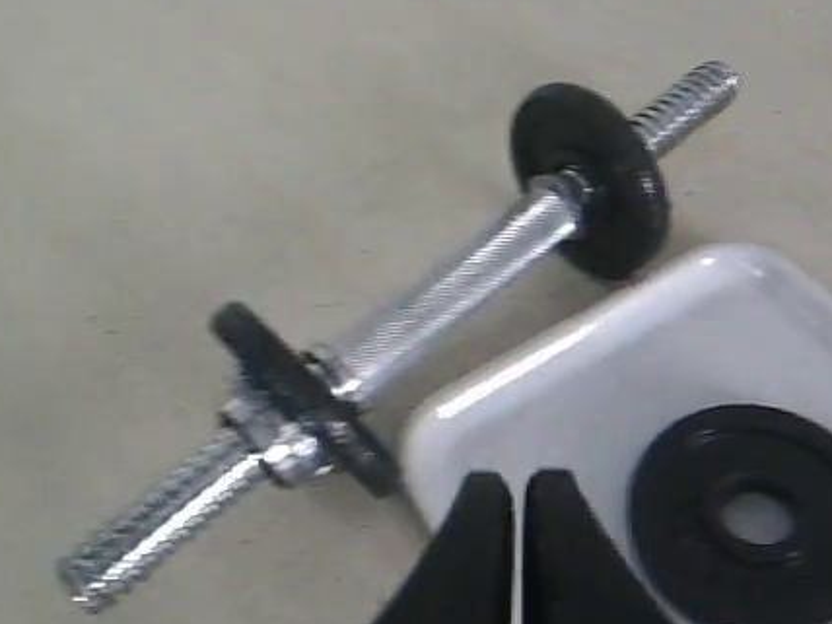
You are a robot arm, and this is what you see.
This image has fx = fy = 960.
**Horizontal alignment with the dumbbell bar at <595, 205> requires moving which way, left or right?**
Right

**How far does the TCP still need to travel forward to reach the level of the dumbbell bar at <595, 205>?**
11.7 in

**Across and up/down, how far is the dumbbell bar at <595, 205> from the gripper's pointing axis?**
Right: 1.3 in, down: 1.6 in

